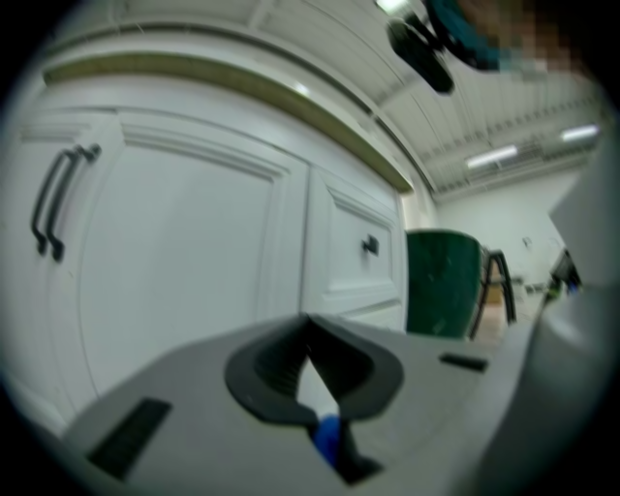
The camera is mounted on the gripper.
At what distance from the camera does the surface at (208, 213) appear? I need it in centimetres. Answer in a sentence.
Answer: The camera is 13.1 cm from the surface at (208, 213).
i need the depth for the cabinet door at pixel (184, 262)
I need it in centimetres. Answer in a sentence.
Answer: It's roughly 11.4 cm from the lens.
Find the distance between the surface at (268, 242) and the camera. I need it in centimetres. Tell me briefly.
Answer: 16.2 cm, roughly.
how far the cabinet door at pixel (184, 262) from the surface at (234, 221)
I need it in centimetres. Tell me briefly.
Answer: About 6.5 cm, straight-line.
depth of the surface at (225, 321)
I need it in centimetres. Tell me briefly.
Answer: Roughly 12.7 cm.
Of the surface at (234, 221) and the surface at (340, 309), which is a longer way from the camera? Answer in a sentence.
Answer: It's the surface at (340, 309).
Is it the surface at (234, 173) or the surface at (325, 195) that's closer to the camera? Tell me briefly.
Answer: Looks like the surface at (234, 173).
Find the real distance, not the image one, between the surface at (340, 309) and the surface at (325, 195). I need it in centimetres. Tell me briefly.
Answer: Around 17.5 cm.
